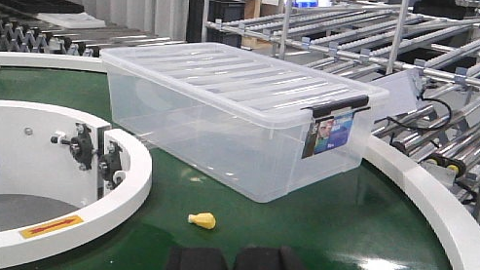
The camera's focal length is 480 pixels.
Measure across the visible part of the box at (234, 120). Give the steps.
True span ≈ 61.1 cm
Edges: (109, 86), (362, 156)
Span in pixels = sqrt((362 - 109)^2 + (156 - 86)^2) = 263 px
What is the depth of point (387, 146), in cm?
109.2
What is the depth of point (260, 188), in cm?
85.7
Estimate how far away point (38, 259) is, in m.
0.647
